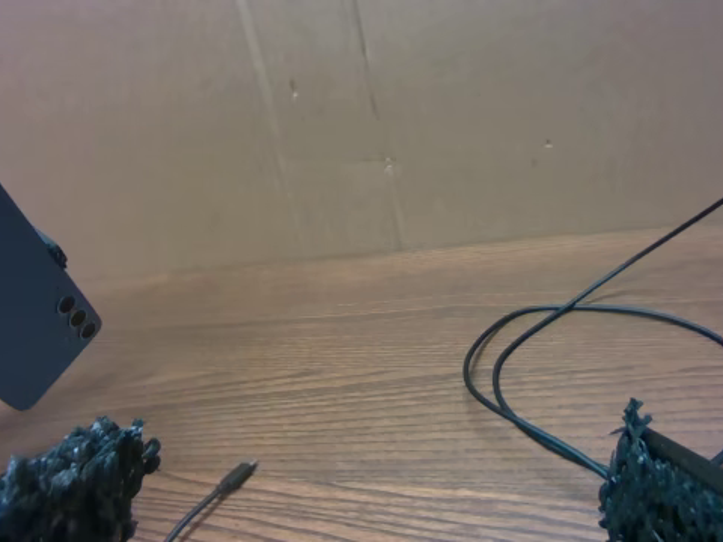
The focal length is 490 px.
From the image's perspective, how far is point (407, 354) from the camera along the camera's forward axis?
17.44 inches

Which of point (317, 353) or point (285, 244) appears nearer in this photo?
point (317, 353)

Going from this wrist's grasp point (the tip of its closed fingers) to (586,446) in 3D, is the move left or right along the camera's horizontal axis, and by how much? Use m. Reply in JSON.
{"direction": "right", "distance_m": 0.141}

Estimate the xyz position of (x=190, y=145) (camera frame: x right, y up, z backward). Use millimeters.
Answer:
(-235, 174, -681)

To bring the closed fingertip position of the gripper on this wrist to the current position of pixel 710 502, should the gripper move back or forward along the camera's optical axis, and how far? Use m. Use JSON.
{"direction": "back", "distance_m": 0.028}

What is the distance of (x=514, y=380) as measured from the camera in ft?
1.243

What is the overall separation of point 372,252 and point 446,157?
0.540 ft

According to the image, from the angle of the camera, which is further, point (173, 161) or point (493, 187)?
point (173, 161)

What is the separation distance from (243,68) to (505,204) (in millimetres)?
368

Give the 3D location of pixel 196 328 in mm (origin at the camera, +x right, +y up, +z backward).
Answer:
(-194, -68, -584)

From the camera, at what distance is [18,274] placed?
0.917 ft

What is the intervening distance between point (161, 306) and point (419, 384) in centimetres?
41.9

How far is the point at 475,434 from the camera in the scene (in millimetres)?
339

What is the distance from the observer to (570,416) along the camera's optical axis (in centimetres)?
33.3

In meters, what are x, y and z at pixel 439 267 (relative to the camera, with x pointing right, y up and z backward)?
(0.094, 0.005, -0.587)

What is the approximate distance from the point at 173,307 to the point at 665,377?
0.562m

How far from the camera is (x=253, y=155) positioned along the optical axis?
662 mm

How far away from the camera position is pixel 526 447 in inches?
12.50

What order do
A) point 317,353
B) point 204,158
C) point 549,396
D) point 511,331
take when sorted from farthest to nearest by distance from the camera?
point 204,158 > point 317,353 > point 511,331 > point 549,396

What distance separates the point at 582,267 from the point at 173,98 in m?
0.556

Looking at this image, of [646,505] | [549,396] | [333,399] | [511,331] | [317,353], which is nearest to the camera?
[646,505]

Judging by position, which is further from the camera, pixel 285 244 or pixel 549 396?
pixel 285 244

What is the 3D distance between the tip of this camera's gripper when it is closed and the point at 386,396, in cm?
30.9

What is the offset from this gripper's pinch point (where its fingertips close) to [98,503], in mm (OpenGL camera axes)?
(-47, -5, 12)

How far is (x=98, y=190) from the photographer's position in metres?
0.758

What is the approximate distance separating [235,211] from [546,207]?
422 millimetres

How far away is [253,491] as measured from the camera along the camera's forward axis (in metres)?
0.339
